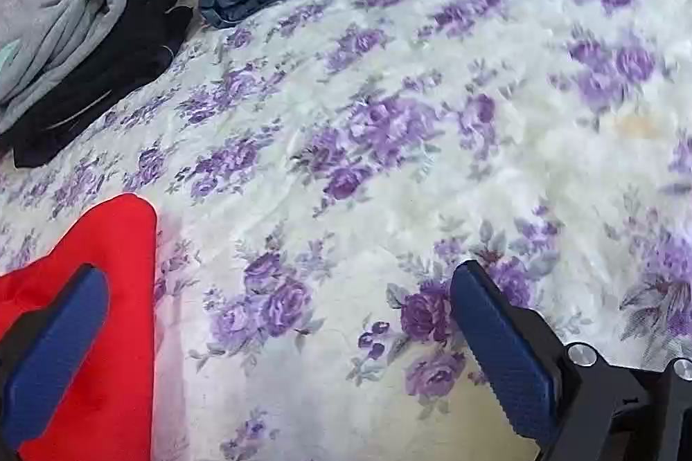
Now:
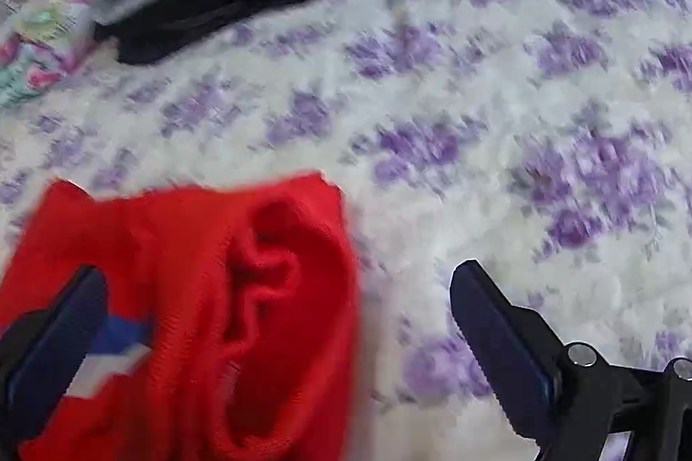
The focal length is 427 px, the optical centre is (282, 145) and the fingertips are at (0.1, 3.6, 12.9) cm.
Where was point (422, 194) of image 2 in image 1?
[226, 195]
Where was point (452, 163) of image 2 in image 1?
[251, 165]
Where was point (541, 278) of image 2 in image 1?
[320, 228]
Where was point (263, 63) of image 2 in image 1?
[121, 135]
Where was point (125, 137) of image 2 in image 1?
[28, 227]
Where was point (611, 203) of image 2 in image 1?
[380, 150]
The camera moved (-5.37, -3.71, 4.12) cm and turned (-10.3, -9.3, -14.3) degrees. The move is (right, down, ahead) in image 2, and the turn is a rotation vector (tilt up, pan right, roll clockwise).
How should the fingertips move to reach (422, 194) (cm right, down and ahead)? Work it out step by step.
In image 1: (226, 195)
Lens distortion: small
Corrected for the turn = (226, 195) rotated by (10.3, 9.3, 14.3) degrees = (294, 112)
Shift in x = 294 - 422 = -128 px
Pixels from centre = 294 - 282 = 12 px
Depth = (focal length · move right - pixels from centre · move ahead) / shift = (427 · (-5.37) - 12 · 4.12) / (-128) = (-2292.99 - 49.44) / (-128) = -2342.43 / (-128) = 18.3 cm
Right of the camera ≈ 6.3 cm
Down from the camera ≈ 2.2 cm
From the fingertips = (right, down, depth) - fingertips = (6.3, 2.2, 18.3) - (0.1, 3.6, 12.9) = (6.2, -1.4, 5.4) cm
Between the fingers? no
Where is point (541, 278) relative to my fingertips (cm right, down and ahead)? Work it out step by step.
In image 1: (320, 228)
Lens distortion: too large to triangulate
Depth by eye ≈ 12.3 cm
Right of the camera ≈ 9.0 cm
Down from the camera ≈ 4.6 cm
From the fingertips = (right, down, depth) - fingertips = (9.0, 4.6, 12.3) - (0.1, 3.6, 12.9) = (8.9, 1.0, -0.6) cm
Between the fingers? no
